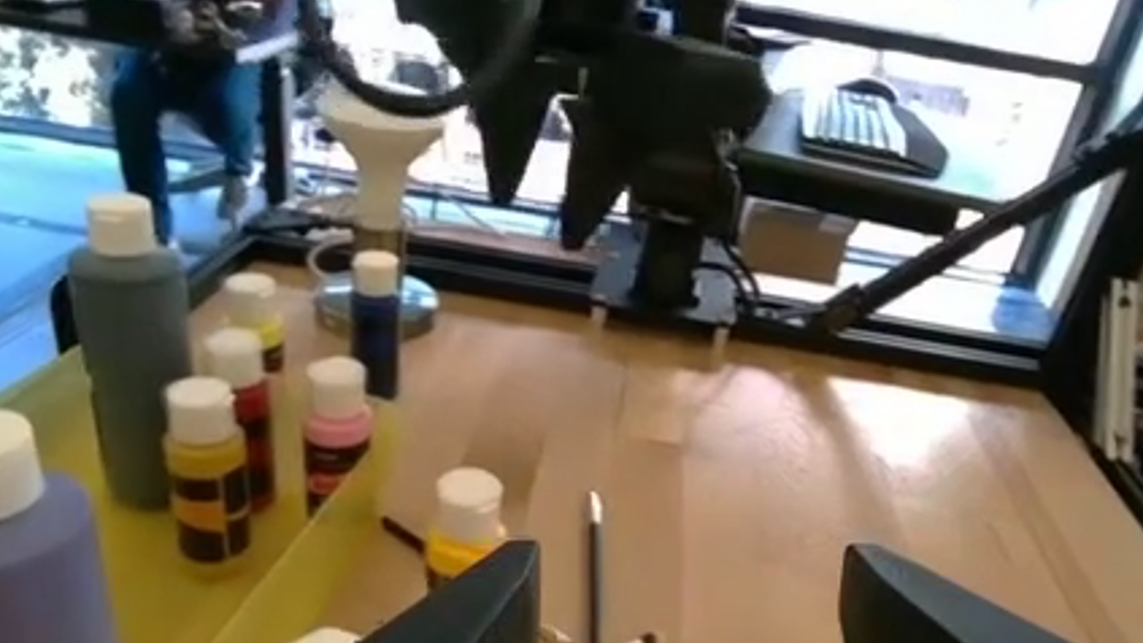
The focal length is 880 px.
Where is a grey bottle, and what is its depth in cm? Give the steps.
Pixel: (133, 339)
Edge pixels: (113, 196), (164, 505)
Apparent span = √((164 - 113)² + (505 - 196)²) = 313 px
Physical span ≈ 16.2 cm
Depth = focal length × physical span / apparent span = 880 × 16.2 / 313 = 45.5 cm
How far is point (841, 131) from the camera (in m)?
1.191
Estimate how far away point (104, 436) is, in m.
0.444
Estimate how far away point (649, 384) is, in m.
0.681
